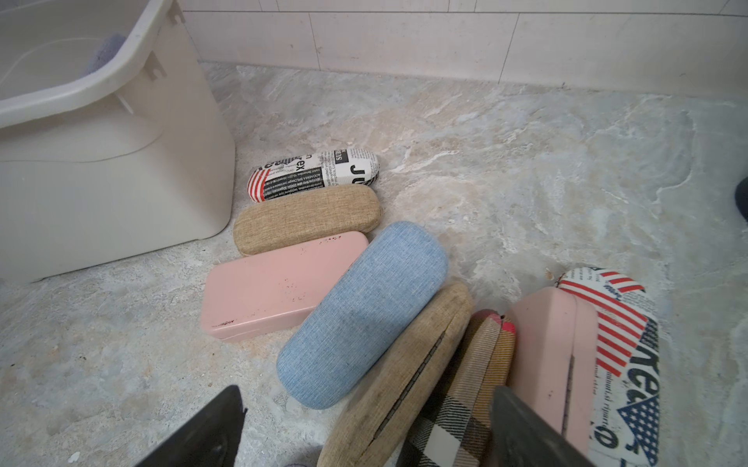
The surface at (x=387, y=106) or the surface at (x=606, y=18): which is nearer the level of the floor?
surface at (x=387, y=106)
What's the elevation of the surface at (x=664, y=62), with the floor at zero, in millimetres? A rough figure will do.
19
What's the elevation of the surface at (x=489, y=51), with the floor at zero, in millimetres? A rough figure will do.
27
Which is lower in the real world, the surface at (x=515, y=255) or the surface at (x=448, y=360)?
surface at (x=515, y=255)
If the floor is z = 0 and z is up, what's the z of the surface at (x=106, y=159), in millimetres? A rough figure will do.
129
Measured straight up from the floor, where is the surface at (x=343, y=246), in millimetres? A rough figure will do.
32
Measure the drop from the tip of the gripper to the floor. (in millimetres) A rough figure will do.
139
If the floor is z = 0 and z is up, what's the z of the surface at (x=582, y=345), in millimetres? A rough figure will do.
68
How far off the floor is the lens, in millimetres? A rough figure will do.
246
